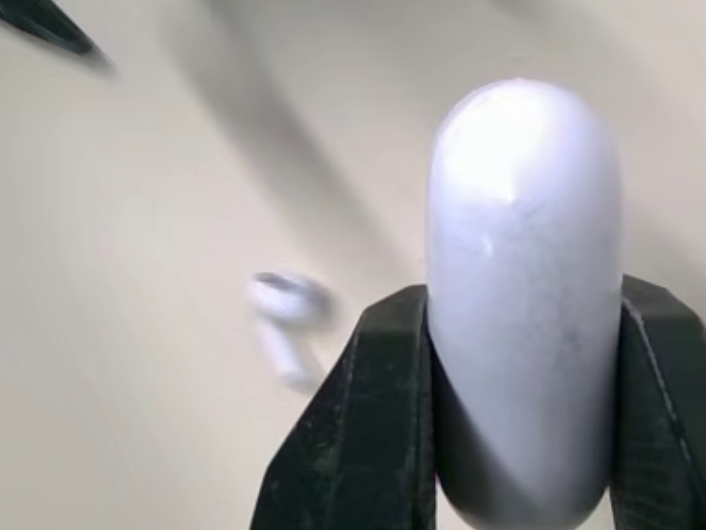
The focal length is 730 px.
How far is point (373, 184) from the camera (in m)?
0.206
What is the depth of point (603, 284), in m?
0.073
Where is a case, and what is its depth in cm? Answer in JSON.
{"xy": [523, 282], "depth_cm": 7.0}
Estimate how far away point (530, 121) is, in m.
0.072
